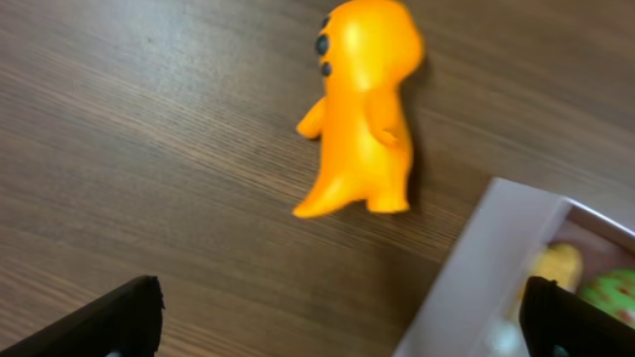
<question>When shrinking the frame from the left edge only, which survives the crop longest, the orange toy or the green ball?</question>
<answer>The green ball.</answer>
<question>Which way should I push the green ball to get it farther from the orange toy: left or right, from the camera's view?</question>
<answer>Right.</answer>
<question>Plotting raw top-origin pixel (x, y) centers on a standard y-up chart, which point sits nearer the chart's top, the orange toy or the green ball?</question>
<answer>The green ball.</answer>
